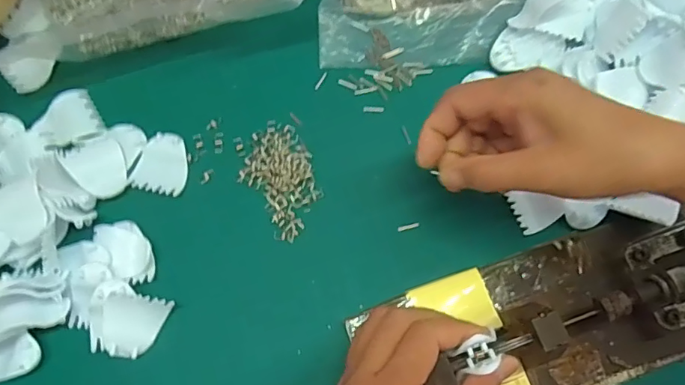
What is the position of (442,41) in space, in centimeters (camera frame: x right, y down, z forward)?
(7.8, -11.8, 40.1)

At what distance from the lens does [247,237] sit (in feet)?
1.155

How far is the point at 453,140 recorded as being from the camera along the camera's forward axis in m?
0.315

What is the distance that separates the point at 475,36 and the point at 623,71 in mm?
110

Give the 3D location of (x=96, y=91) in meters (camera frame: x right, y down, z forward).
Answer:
(-0.188, -0.077, 0.388)

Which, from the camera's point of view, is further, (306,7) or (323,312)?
(306,7)

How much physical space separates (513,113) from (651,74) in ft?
0.519

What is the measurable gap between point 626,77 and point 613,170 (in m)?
0.151

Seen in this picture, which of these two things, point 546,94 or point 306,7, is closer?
point 546,94

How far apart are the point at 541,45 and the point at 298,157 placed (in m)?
0.204

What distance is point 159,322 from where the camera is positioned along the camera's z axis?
0.324 meters

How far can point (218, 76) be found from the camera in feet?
1.293

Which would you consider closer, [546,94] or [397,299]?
[546,94]

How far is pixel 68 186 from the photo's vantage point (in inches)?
13.54

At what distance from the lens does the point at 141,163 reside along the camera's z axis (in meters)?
0.367

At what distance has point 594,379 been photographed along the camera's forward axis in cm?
31.7

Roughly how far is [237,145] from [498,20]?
0.224 m

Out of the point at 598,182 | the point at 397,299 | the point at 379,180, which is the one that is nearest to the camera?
the point at 598,182

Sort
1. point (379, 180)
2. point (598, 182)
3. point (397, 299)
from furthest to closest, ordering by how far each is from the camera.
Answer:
point (379, 180) → point (397, 299) → point (598, 182)

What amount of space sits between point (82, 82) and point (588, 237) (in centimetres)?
39.1

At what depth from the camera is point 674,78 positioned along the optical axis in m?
0.354

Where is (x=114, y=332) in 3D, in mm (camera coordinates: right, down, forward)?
(-145, 89, 317)

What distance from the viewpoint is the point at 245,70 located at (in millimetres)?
395
